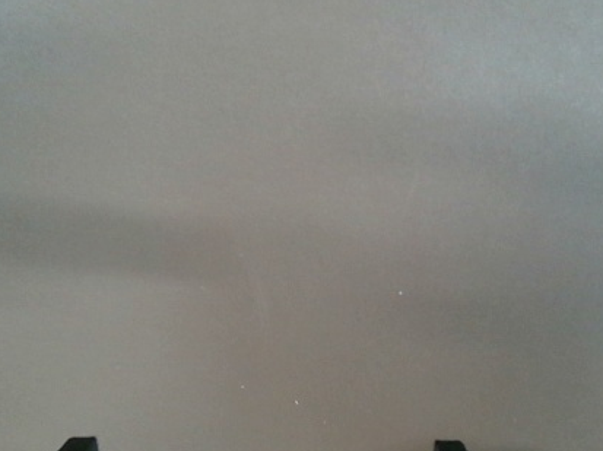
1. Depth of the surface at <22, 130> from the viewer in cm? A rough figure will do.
29
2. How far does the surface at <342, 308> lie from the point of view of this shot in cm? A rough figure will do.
34
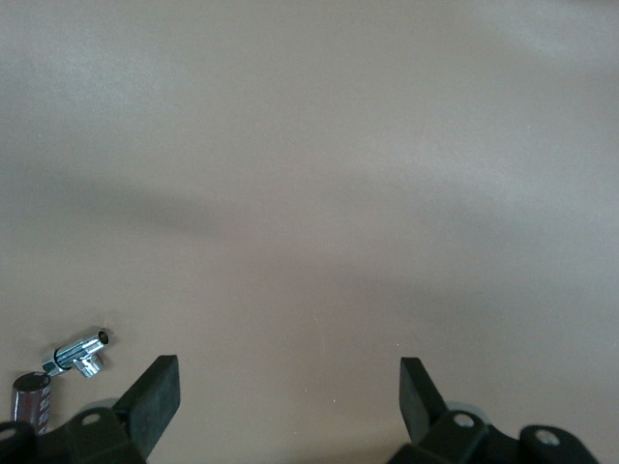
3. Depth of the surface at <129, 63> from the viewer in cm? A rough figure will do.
31
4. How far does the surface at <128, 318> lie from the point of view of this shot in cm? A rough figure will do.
37
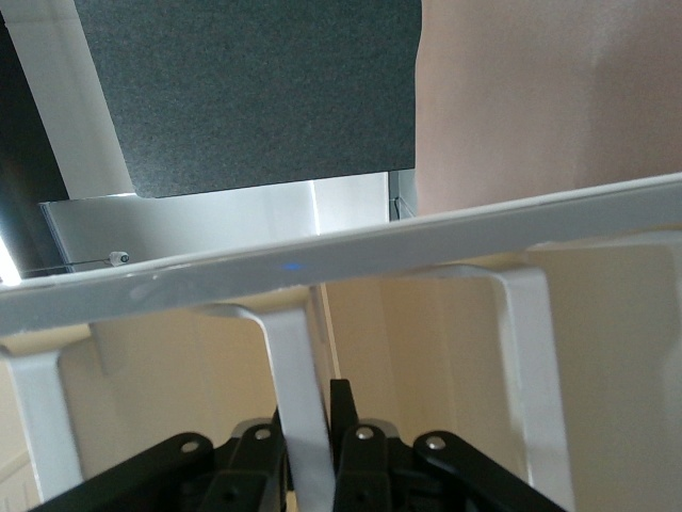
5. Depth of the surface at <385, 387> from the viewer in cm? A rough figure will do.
23
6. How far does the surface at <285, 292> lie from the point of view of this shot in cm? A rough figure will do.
11
